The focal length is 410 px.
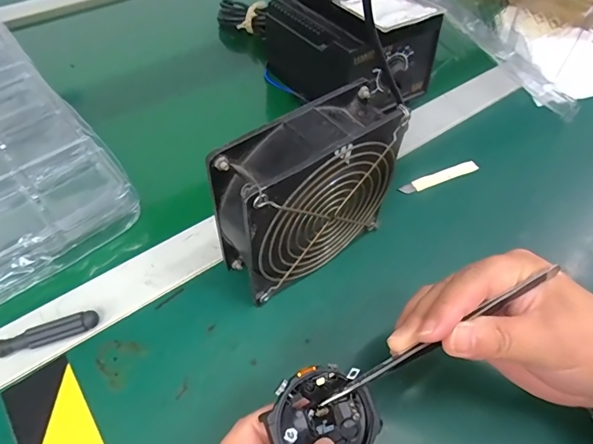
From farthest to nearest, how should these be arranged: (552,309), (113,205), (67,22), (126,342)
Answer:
(67,22) → (113,205) → (126,342) → (552,309)

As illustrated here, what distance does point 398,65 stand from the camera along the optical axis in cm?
39.0

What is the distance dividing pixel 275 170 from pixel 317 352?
0.429 feet

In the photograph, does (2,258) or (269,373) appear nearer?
(269,373)

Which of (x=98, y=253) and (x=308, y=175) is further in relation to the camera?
(x=98, y=253)

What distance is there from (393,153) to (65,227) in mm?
253

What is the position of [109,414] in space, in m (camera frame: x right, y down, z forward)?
(-0.112, 0.116, 0.245)

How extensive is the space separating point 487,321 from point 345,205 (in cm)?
11.3

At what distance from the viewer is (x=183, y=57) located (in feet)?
1.87

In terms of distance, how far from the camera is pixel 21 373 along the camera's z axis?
257mm

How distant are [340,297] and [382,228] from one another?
7.2cm

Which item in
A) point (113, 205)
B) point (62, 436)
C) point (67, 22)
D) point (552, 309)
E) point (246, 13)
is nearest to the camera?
point (552, 309)

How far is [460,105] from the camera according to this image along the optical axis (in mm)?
440

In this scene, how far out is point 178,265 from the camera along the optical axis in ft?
1.00

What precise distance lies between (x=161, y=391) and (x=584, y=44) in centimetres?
58.0

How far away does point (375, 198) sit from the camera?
0.954ft

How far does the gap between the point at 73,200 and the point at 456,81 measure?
499 millimetres

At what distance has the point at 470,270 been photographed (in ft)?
0.65

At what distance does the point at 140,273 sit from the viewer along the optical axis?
0.30m

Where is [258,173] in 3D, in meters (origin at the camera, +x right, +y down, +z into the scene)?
(-0.021, -0.027, 0.227)

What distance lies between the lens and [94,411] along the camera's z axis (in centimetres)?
24.6

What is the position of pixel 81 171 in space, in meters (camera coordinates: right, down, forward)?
(-0.184, -0.043, 0.350)
